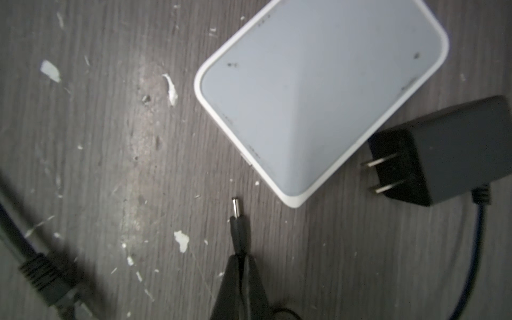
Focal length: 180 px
Zoomed in at the top of this image and scrolling down, which of the white switch at (318,88) or the black power adapter at (443,150) comes into view first?
Options: the white switch | the black power adapter
=> the white switch
To get the black power adapter at (443,150) centred in the shot as soon as possible, should the camera turn right or left?
Options: right | left
=> right
Which direction, right or left, do you sweep the black power adapter at (443,150) to get it closer to the gripper, as the camera sees it?
Options: right | left
=> left
If you scanned the image starting at its left edge, which would you reach last, the plug at (235,206) or the white switch at (318,88)?
Options: the plug | the white switch
=> the white switch
If pixel rows were numbered from the bottom of the photo upward, which of the black power adapter at (443,150) or the plug at (235,206) would sit on a higher-numbered row?
Options: the black power adapter | the plug
=> the black power adapter
For a vector drawn from the plug at (235,206) to the white switch at (318,88) in image coordinates, does its horizontal component point left or right?
Options: left | right
=> right
